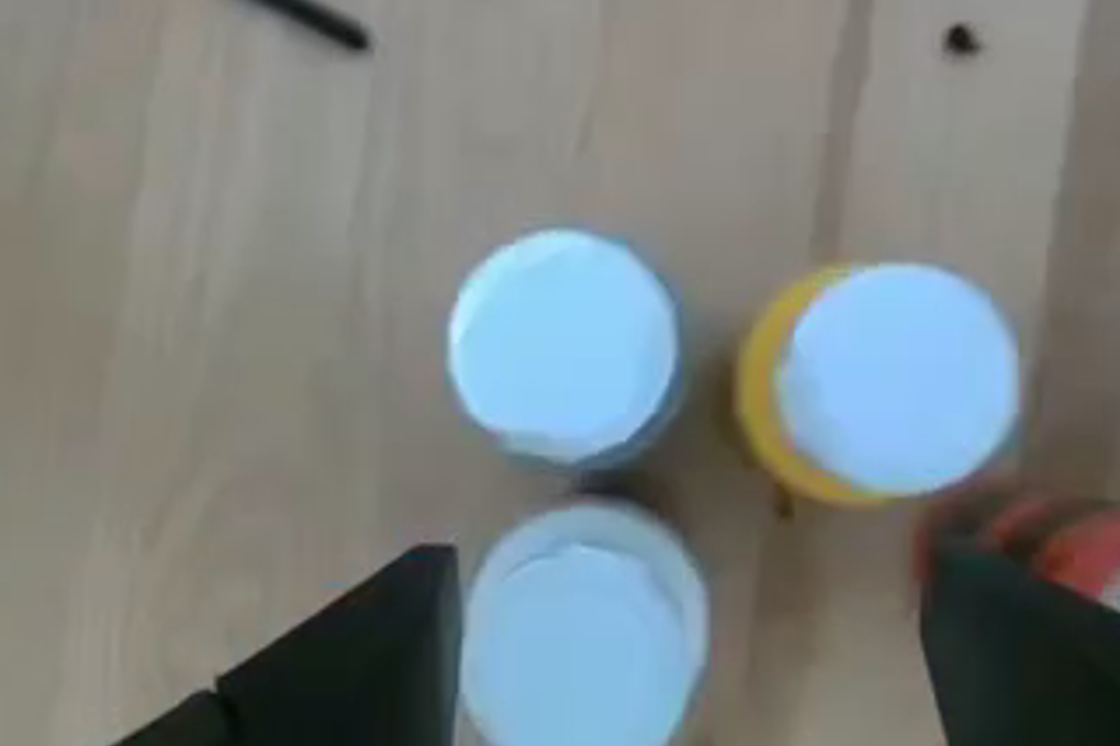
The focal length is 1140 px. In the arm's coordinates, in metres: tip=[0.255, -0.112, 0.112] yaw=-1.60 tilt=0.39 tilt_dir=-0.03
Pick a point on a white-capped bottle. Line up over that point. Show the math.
White-capped bottle: pixel (586, 642)
Where the gripper would land: (668, 556)
Error right in the image ≈ -0.010 m
Error up in the image ≈ -0.009 m
Image right, in the arm's axes = (cos(yaw), sin(yaw)) = (cos(-1.60), sin(-1.60)) = (-0.029, -1.000)
Image up, in the arm's axes = (-sin(yaw), cos(yaw)) = (1.000, -0.029)
Move = error right * image right + error up * image up = -0.010 * (-0.029, -1.000) + (-0.009) * (1.000, -0.029) = (-0.009, 0.010) m
Goal = tip + move = (0.255, -0.112) + (-0.009, 0.010) = (0.246, -0.102) m
Distance to move = sqrt((-0.009)^2 + 0.010^2) = 0.013 m
Lined up already (within 0.02 m)? 0.013 < 0.02, so yes
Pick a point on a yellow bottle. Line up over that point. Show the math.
Yellow bottle: pixel (876, 387)
Where the gripper would land: (668, 556)
Error right in the image ≈ 0.023 m
Error up in the image ≈ 0.020 m
Image right, in the arm's axes = (cos(yaw), sin(yaw)) = (cos(-1.60), sin(-1.60)) = (-0.029, -1.000)
Image up, in the arm's axes = (-sin(yaw), cos(yaw)) = (1.000, -0.029)
Move = error right * image right + error up * image up = 0.023 * (-0.029, -1.000) + 0.020 * (1.000, -0.029) = (0.019, -0.024) m
Goal = tip + move = (0.255, -0.112) + (0.019, -0.024) = (0.274, -0.136) m
Distance to move = sqrt(0.019^2 + (-0.024)^2) = 0.031 m
Lined up already (within 0.02 m)? 0.031 >= 0.02, so no
